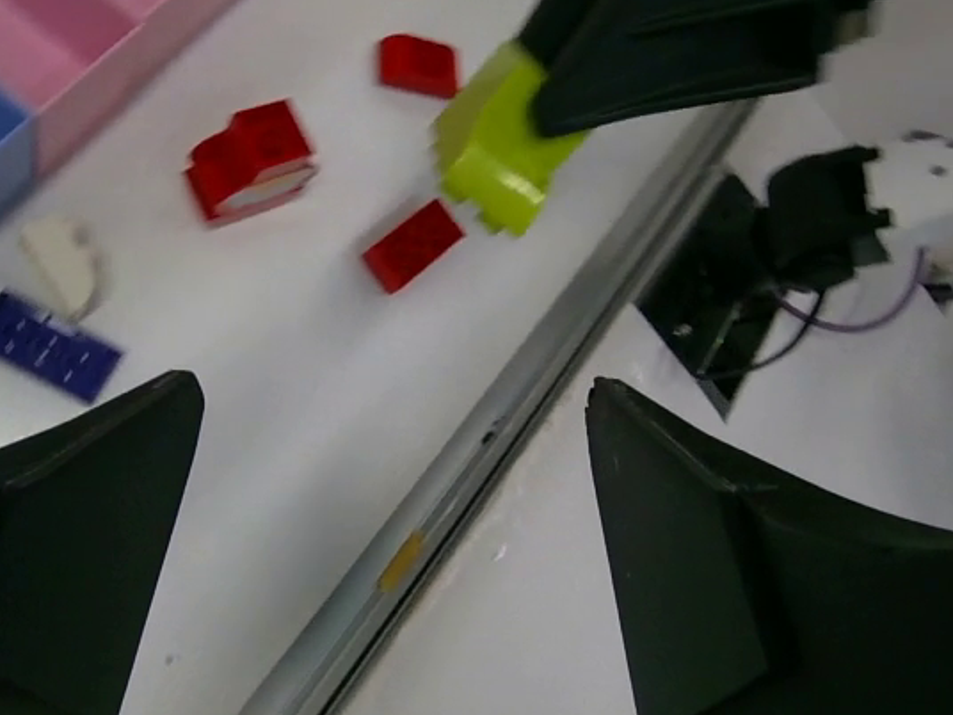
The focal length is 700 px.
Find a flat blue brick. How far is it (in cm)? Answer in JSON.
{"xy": [45, 347], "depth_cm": 33.9}
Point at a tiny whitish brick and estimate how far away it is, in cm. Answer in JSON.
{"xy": [63, 262], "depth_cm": 33.3}
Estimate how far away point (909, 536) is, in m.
0.07
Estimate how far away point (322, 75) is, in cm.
46.4
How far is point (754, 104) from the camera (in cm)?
68.2
